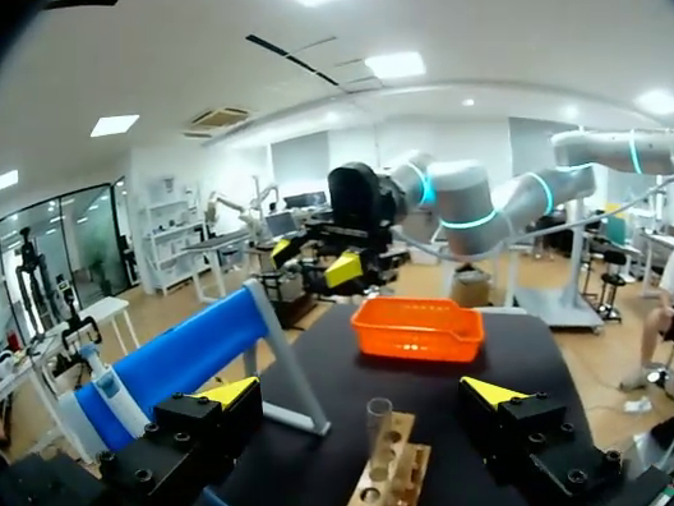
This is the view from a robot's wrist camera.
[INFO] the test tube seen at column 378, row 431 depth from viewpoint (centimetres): 19.6
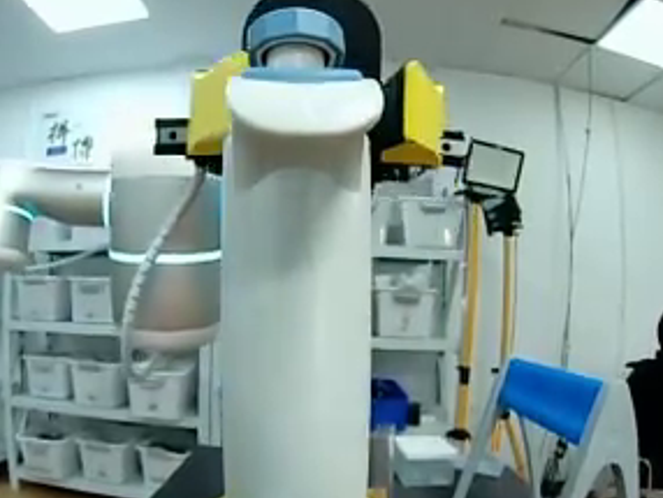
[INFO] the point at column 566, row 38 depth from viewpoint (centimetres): 238.3
